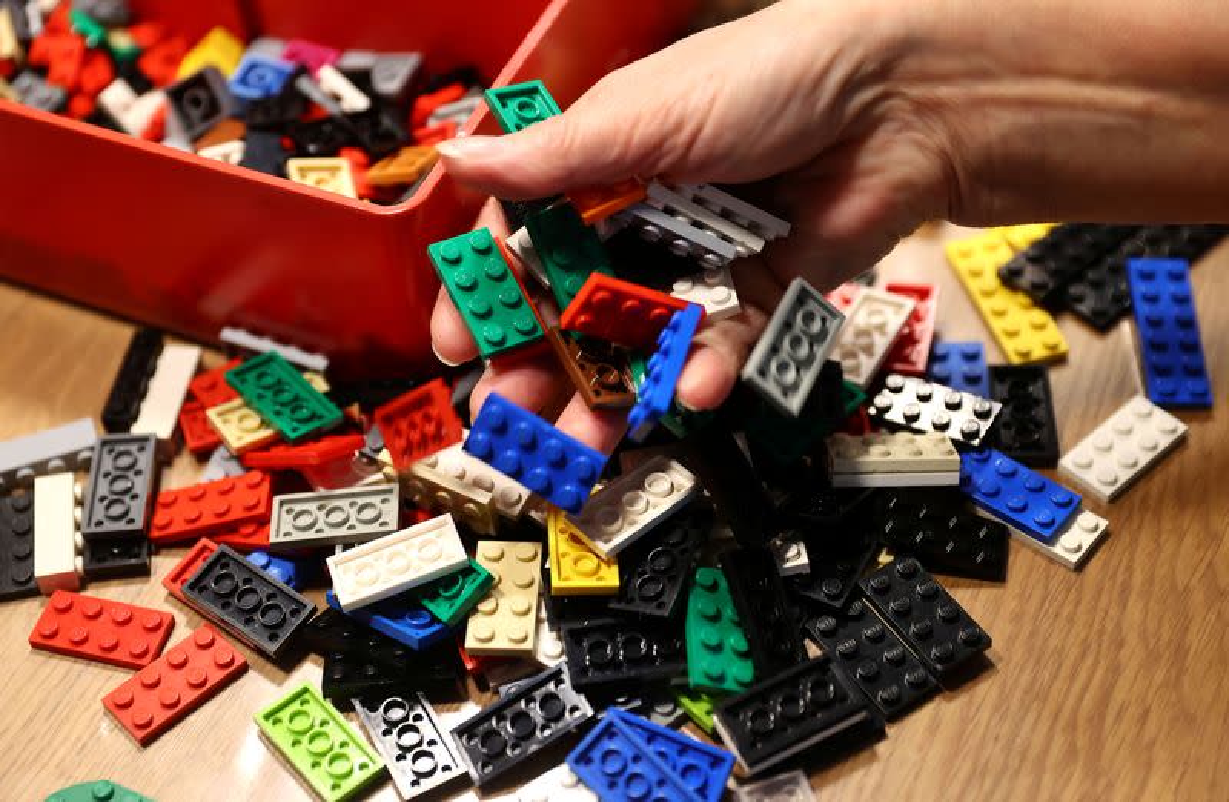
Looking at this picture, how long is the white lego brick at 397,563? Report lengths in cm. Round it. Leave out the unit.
3

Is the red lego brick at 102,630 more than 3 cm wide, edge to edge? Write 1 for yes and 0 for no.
0

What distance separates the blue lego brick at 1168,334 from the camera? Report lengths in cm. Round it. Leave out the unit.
45

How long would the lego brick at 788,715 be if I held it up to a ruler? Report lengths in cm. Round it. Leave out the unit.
3

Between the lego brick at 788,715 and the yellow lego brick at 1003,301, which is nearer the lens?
lego brick

